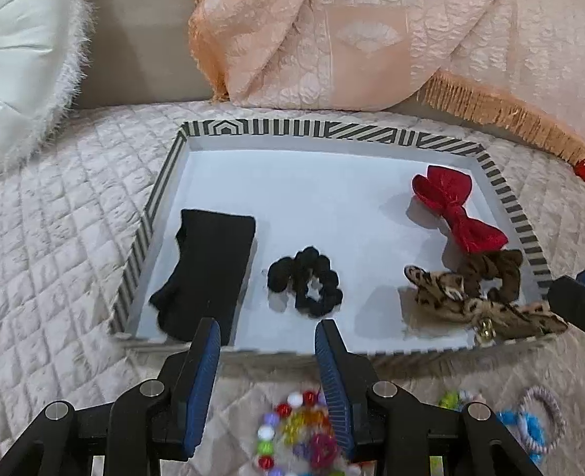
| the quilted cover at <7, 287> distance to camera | 21.0 centimeters. |
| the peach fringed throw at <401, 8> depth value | 29.6 centimeters. |
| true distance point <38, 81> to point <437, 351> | 47.7 centimeters. |
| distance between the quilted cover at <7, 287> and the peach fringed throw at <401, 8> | 51.0 centimeters. |
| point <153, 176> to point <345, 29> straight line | 28.1 centimeters. |
